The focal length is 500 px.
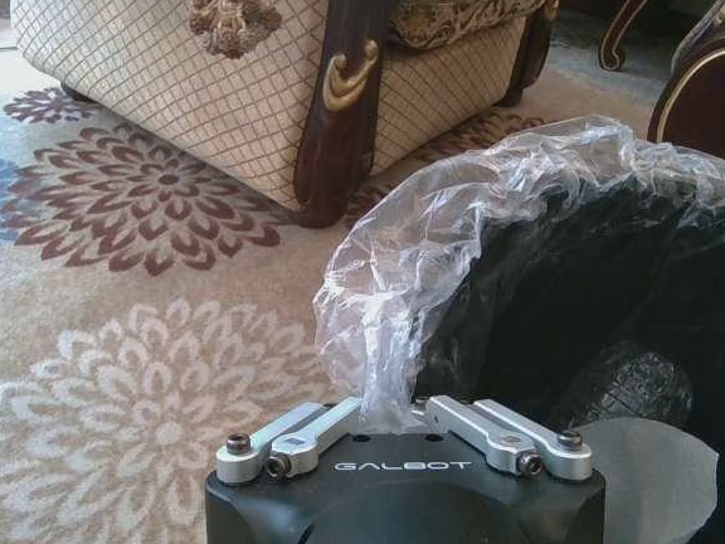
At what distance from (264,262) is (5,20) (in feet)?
4.882

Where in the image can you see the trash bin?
(611, 333)

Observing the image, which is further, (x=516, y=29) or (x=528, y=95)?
(x=528, y=95)

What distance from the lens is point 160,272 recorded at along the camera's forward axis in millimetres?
792

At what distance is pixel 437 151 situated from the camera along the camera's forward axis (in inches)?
46.71

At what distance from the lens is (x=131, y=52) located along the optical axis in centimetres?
91.7

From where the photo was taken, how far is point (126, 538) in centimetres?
49.6

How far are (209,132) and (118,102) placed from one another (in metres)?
0.286

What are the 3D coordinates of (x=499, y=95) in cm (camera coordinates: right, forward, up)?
(36.2, 131.9, 46.6)

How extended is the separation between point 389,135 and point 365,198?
132 mm

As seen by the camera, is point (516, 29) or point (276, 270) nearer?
point (276, 270)

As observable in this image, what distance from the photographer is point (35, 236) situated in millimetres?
831

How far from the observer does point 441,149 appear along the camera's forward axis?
1.200m

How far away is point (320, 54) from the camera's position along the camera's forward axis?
714 millimetres

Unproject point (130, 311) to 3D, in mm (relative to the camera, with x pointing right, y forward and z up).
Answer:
(-338, 725, -58)

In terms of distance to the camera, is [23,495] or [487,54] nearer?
[23,495]

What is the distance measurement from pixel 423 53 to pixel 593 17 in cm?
197.4

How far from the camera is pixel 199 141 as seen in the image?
2.910 ft
